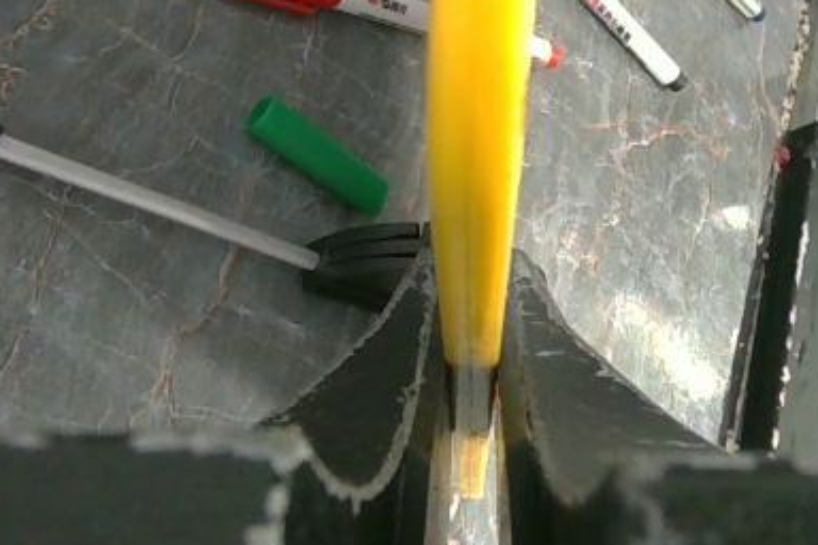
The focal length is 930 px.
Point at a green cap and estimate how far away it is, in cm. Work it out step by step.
Position in the image: (316, 156)
Opposite edges: (253, 108), (383, 205)
Size in the image = sqrt((383 - 253)^2 + (205 - 108)^2) = 162 px
Physical size ≈ 4.5 cm
Distance from the camera = focal length * physical size / size in the image = 930 * 4.5 / 162 = 25.8 cm
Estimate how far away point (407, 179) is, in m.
0.274
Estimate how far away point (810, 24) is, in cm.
57.0
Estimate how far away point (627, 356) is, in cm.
32.8
